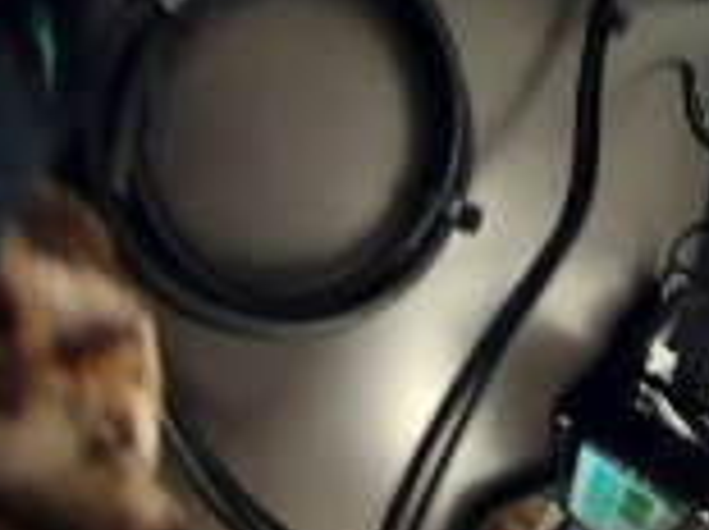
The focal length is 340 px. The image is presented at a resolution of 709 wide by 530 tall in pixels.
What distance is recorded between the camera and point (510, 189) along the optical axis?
0.332 feet

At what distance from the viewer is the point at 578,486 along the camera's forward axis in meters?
0.151

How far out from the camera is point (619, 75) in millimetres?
104

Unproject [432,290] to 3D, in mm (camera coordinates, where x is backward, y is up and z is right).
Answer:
(-102, -8, 23)

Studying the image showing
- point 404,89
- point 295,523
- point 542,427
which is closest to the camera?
point 404,89

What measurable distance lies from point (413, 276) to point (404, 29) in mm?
60

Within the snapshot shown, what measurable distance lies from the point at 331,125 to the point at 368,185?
0.016m

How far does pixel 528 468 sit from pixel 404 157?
200 millimetres

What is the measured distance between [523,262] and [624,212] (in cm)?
7.5

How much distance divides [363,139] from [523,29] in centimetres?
6.6

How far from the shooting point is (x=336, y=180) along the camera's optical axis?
0.259 feet

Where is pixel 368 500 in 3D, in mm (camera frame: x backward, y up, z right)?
(-123, -94, 1)

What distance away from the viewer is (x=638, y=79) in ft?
0.357

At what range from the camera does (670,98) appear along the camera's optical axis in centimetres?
12.3

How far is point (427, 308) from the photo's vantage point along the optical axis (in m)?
0.104

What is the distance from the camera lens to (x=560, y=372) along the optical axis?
0.150 m

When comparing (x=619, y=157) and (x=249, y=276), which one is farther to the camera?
(x=619, y=157)

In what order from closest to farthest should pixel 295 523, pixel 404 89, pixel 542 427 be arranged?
pixel 404 89 < pixel 295 523 < pixel 542 427

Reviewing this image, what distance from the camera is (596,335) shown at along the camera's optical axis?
15.5 cm

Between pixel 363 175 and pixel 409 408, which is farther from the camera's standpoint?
pixel 409 408

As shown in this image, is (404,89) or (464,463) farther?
(464,463)

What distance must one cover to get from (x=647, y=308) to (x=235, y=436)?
0.808ft

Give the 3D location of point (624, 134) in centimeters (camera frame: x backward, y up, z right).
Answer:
(-11.5, 5.9, 11.6)
